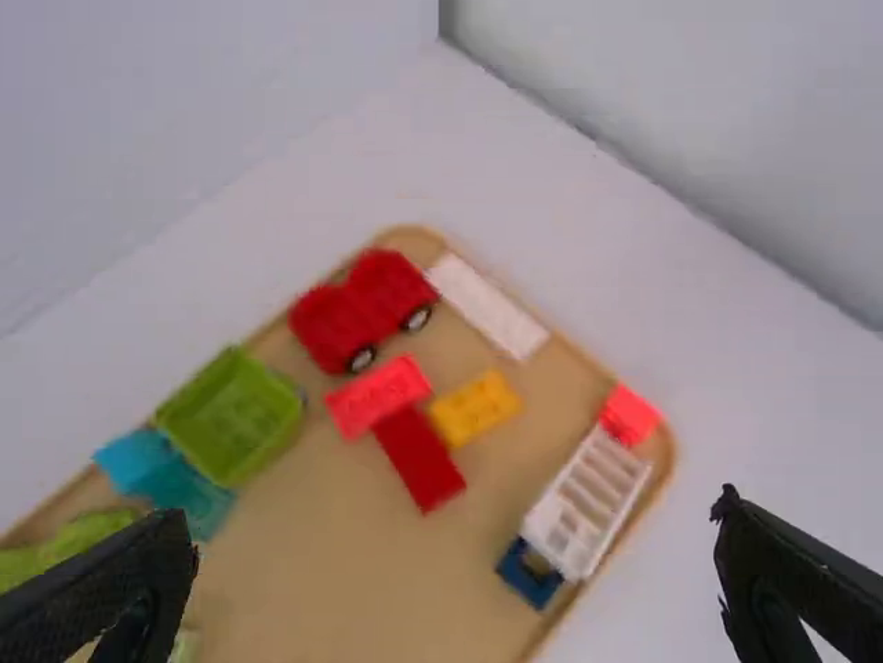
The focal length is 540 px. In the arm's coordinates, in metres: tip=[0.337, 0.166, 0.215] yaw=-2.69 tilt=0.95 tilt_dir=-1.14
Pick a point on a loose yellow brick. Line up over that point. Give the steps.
Loose yellow brick: pixel (476, 406)
Going straight down, the gripper lands at: (440, 595)
Gap right in the image: about 0.022 m
Gap up in the image: about 0.109 m
Image right, in the arm's axes = (cos(yaw), sin(yaw)) = (cos(-2.69), sin(-2.69)) = (-0.900, -0.436)
Image up, in the arm's axes = (-sin(yaw), cos(yaw)) = (0.436, -0.900)
Move = gap right * image right + gap up * image up = 0.022 * (-0.900, -0.436) + 0.109 * (0.436, -0.900) = (0.028, -0.108) m
Target = tip + move = (0.337, 0.166) + (0.028, -0.108) = (0.365, 0.058) m
Length of the move = sqrt(0.028^2 + (-0.108)^2) = 0.112 m
Lined up before the move (within 0.02 m)? 0.112 >= 0.02, so no
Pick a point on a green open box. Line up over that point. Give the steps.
Green open box: pixel (232, 416)
Going straight down, the gripper lands at: (440, 595)
Gap right in the image: about -0.133 m
Gap up in the image: about 0.101 m
Image right, in the arm's axes = (cos(yaw), sin(yaw)) = (cos(-2.69), sin(-2.69)) = (-0.900, -0.436)
Image up, in the arm's axes = (-sin(yaw), cos(yaw)) = (0.436, -0.900)
Move = gap right * image right + gap up * image up = -0.133 * (-0.900, -0.436) + 0.101 * (0.436, -0.900) = (0.164, -0.033) m
Target = tip + move = (0.337, 0.166) + (0.164, -0.033) = (0.501, 0.133) m
Length of the move = sqrt(0.164^2 + (-0.033)^2) = 0.167 m
Lined up before the move (within 0.02 m)? 0.167 >= 0.02, so no
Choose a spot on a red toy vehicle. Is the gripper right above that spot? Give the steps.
Red toy vehicle: pixel (362, 308)
Going straight down, the gripper lands at: (440, 595)
Gap right in the image: about -0.055 m
Gap up in the image: about 0.177 m
Image right, in the arm's axes = (cos(yaw), sin(yaw)) = (cos(-2.69), sin(-2.69)) = (-0.900, -0.436)
Image up, in the arm's axes = (-sin(yaw), cos(yaw)) = (0.436, -0.900)
Move = gap right * image right + gap up * image up = -0.055 * (-0.900, -0.436) + 0.177 * (0.436, -0.900) = (0.127, -0.135) m
Target = tip + move = (0.337, 0.166) + (0.127, -0.135) = (0.464, 0.031) m
Length of the move = sqrt(0.127^2 + (-0.135)^2) = 0.185 m
Lined up (within 0.02 m)? 0.185 >= 0.02, so no
